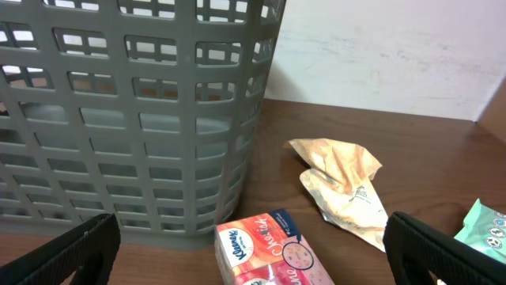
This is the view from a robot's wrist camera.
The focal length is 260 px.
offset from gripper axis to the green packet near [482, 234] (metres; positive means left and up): [-0.262, -0.145]
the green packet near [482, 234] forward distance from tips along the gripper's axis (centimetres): 14.9
